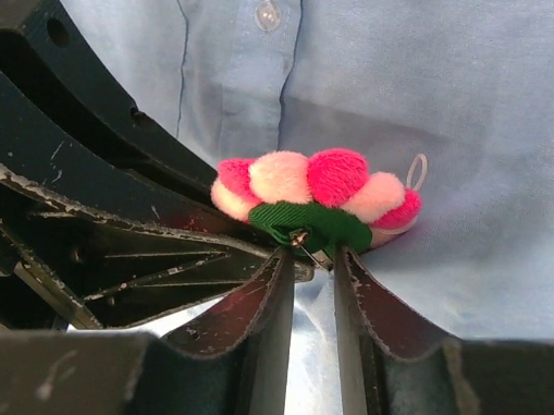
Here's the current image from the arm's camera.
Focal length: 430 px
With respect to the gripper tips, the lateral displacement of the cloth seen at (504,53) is 6.3 cm to the right.
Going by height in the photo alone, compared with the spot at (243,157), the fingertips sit lower.
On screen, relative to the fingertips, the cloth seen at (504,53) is higher.
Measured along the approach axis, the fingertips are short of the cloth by 4.3 cm.
